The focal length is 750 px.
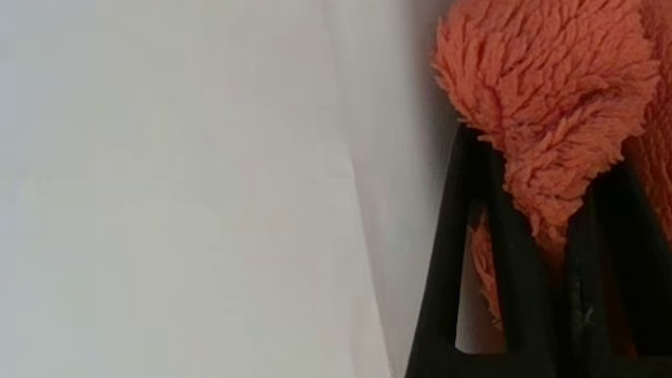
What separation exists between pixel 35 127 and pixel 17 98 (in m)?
0.012

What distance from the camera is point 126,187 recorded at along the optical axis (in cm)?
23.3

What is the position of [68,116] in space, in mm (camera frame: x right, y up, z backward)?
(-80, 22, -243)

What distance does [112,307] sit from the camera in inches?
9.43

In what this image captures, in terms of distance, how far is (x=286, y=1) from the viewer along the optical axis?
0.662 ft

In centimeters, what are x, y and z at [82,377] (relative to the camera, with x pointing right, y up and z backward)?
(-7.6, -5.7, -24.7)

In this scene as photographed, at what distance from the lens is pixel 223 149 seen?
214 mm

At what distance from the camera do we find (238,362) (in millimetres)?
218

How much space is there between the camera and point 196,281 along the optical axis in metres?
0.223

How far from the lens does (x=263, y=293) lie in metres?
0.212

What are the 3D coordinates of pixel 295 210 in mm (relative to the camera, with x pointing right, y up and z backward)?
(-10, -5, -204)

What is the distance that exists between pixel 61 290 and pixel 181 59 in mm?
84

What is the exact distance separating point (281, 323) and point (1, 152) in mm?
114

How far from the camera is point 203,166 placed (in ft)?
0.713

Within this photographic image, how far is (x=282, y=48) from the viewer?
0.203m

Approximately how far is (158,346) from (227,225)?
0.147ft
